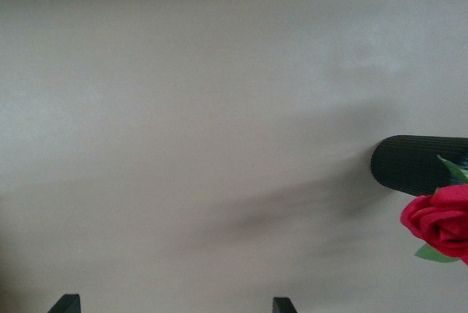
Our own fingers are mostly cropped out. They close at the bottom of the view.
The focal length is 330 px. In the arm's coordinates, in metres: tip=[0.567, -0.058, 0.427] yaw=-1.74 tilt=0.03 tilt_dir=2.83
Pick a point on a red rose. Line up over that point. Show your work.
Red rose: at (438, 221)
Where the gripper would land: (193, 183)
Error right in the picture ≈ 0.199 m
Error up in the picture ≈ 0.014 m (as if seen from straight overhead; perspective puts the point's pixel below the landing spot)
Picture right, in the arm's axes = (cos(yaw), sin(yaw)) = (cos(-1.74), sin(-1.74)) = (-0.168, -0.986)
Picture up, in the arm's axes = (-sin(yaw), cos(yaw)) = (0.986, -0.168)
Move = error right × picture right + error up × picture up = 0.199 × (-0.168, -0.986) + 0.014 × (0.986, -0.168) = (-0.020, -0.199) m
Goal = tip + move = (0.567, -0.058) + (-0.020, -0.199) = (0.547, -0.257) m
Distance to move = √((-0.020)² + (-0.199)²) = 0.200 m
Lined up before moving (within 0.02 m)? 0.200 ≥ 0.02, so no
